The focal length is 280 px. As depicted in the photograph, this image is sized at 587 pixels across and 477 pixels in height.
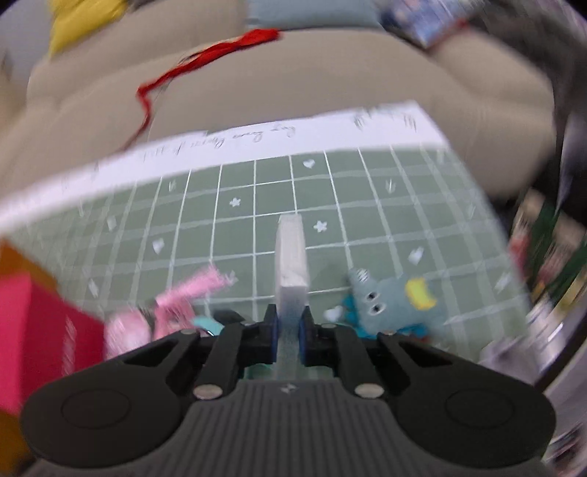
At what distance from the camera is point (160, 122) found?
476mm

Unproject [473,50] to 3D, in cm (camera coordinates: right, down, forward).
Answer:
(49.1, -51.8, 49.9)

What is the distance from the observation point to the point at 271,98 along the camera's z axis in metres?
0.456

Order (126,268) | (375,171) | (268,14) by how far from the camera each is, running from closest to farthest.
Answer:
(126,268)
(375,171)
(268,14)

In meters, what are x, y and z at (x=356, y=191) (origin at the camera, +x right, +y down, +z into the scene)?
(0.074, -0.056, 0.317)

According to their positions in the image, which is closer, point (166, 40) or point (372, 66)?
point (372, 66)

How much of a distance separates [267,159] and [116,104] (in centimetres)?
53.5

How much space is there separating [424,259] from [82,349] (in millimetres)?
352

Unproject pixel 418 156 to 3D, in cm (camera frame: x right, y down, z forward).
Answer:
(17.5, -11.6, 34.7)

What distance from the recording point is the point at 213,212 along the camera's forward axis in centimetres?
31.7

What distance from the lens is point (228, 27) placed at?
745 mm

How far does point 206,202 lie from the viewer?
1.071 ft

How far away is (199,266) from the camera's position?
10.96 inches

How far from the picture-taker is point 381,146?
0.361 m

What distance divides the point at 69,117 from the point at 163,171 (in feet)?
2.122

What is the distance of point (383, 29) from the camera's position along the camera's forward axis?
671mm

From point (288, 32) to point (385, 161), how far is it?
0.591 m

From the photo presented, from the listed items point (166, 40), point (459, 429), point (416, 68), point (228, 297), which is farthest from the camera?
point (166, 40)

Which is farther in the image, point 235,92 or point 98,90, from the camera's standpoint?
point 98,90

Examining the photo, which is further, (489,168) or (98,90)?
(98,90)

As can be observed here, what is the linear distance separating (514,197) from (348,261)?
2.175ft

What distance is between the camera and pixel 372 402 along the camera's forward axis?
2.13 inches

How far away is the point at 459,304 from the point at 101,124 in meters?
0.772
